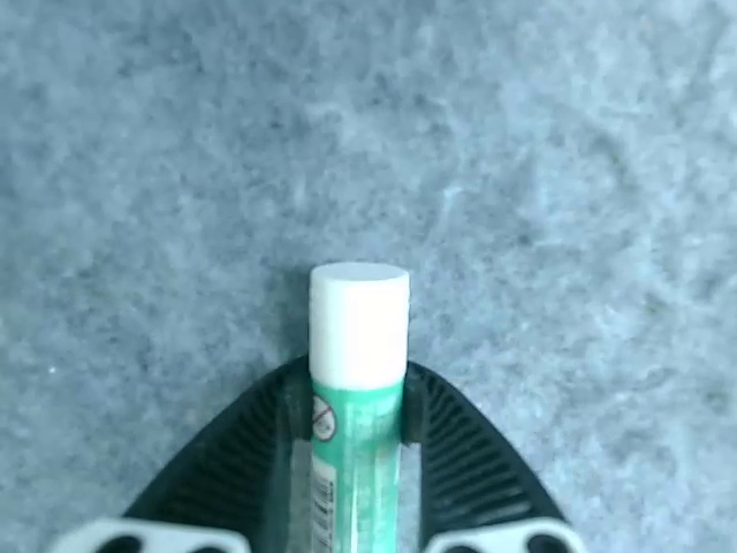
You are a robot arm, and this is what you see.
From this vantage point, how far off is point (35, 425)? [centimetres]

12.2

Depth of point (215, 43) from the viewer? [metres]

0.101

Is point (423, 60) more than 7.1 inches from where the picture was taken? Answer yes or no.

No.

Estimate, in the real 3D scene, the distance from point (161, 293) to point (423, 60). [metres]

0.074

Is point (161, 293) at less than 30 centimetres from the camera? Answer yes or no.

Yes.

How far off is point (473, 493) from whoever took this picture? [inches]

3.3

